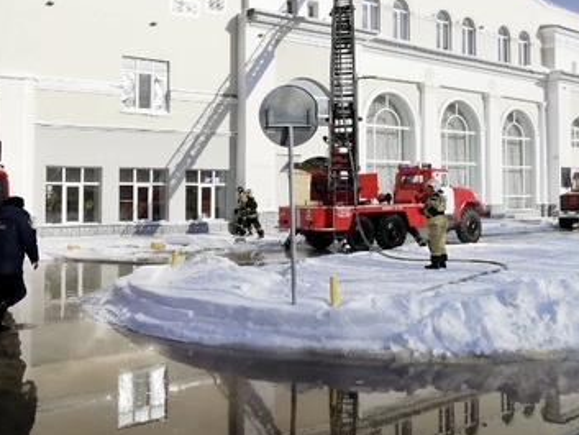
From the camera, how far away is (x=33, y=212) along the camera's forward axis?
25570 mm

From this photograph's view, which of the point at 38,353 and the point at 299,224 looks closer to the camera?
the point at 38,353

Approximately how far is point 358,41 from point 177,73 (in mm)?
9607

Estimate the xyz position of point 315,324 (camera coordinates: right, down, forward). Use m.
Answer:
(0.34, 1.32, 8.84)

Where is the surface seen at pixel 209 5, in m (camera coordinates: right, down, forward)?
(-3.46, -9.22, 29.71)

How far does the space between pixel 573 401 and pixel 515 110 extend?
3910 cm

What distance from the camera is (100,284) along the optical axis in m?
14.7

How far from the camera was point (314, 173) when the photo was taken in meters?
21.5

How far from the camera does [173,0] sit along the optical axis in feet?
94.2

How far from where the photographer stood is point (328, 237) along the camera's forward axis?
19987 millimetres

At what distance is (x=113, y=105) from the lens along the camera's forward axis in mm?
27497

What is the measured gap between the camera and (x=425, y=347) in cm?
807

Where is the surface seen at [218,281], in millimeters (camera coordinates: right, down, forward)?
(-1133, 1017, 11443)

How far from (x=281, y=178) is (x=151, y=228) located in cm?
635

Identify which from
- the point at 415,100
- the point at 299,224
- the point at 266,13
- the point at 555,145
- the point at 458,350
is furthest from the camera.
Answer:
the point at 555,145

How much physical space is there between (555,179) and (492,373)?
40226mm

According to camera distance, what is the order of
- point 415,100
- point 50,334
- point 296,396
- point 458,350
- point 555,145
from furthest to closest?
point 555,145 → point 415,100 → point 50,334 → point 458,350 → point 296,396

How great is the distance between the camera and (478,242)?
22146 millimetres

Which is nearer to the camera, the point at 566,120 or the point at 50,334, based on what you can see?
the point at 50,334

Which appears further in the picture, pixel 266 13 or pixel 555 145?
pixel 555 145

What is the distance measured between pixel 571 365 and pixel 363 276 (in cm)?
566

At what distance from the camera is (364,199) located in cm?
2130

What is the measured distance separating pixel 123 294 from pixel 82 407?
5.52 m
